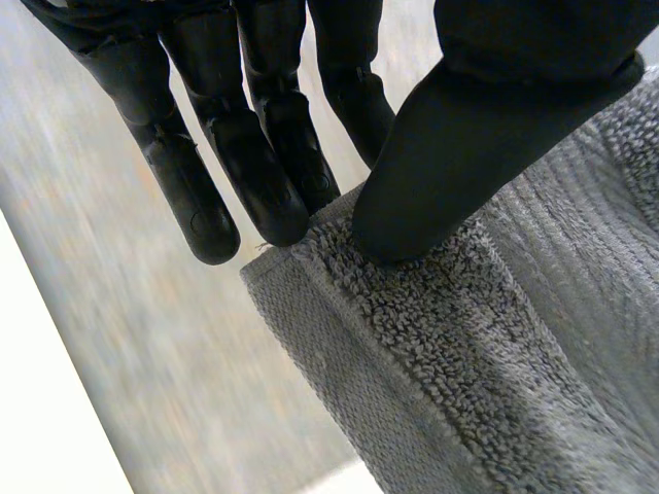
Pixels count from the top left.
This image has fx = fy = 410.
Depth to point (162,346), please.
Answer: 25.9 in, roughly.
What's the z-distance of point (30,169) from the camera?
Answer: I'd estimate 25.5 in.
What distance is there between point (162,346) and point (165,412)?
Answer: 4.2 in
